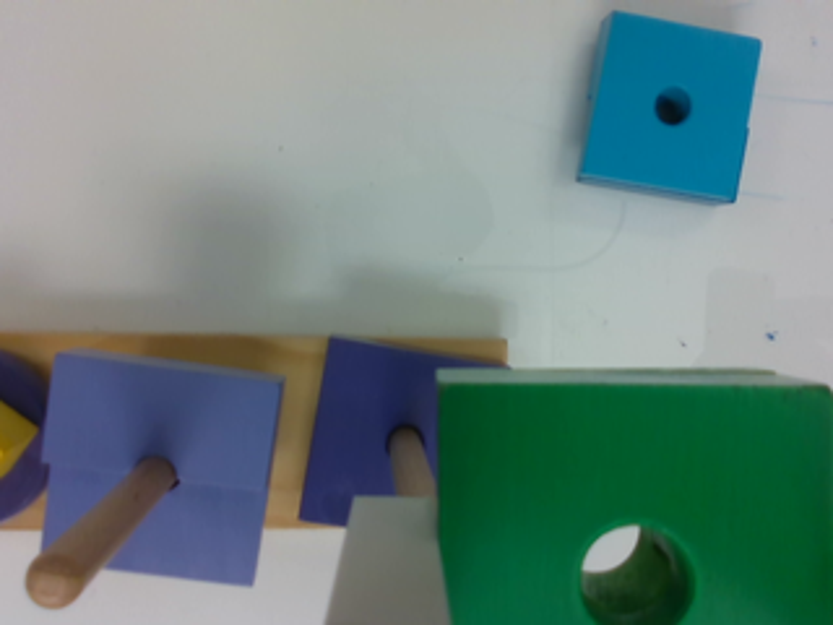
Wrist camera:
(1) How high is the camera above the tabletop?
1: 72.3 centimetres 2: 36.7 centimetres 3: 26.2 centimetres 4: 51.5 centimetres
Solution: 2: 36.7 centimetres
